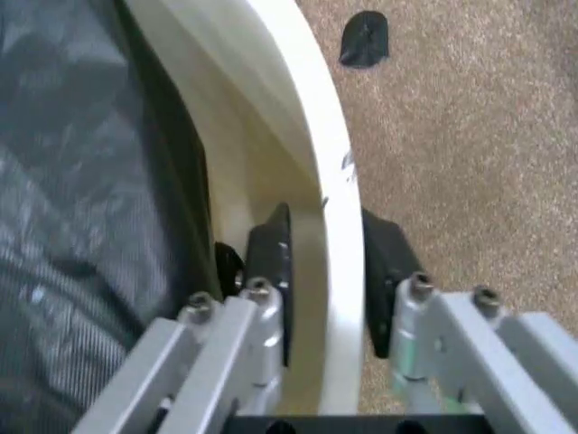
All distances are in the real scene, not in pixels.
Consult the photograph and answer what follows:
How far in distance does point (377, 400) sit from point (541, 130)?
275mm

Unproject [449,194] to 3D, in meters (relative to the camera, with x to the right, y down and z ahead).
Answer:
(0.182, -0.020, 0.327)

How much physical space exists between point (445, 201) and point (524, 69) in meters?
0.136

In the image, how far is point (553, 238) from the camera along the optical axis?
0.290 metres

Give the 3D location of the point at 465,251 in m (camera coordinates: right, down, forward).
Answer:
(0.193, 0.027, 0.314)

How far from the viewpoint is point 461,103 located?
1.099 ft

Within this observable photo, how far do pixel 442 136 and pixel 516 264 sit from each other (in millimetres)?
126

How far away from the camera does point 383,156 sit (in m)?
0.355

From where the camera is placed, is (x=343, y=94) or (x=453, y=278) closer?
(x=453, y=278)

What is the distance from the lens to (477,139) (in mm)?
325

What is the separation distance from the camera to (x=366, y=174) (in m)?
0.359

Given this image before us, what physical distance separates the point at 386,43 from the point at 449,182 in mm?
152

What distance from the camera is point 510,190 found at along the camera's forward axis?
308 millimetres

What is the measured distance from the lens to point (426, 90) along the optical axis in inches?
13.73

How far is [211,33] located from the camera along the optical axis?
0.136 meters

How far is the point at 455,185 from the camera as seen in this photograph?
32.6cm

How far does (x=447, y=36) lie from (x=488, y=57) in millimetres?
48

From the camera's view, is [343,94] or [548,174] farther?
[343,94]

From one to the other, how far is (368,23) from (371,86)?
66mm

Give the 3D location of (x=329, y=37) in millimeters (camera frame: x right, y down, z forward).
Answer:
(58, -184, 397)
